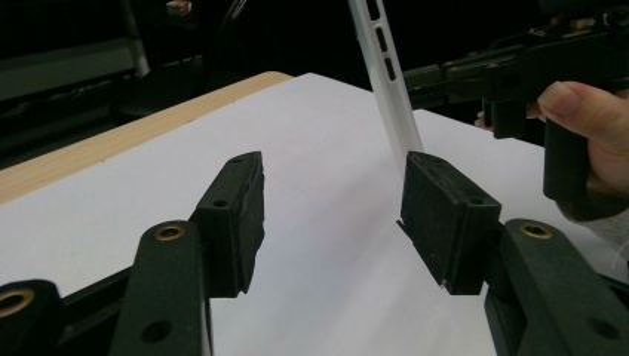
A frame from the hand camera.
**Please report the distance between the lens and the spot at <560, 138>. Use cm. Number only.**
20.2

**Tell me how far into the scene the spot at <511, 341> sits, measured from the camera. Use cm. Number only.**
6.2

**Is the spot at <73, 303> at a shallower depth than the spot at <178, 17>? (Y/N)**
Y.

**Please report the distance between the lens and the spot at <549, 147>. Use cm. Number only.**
21.0

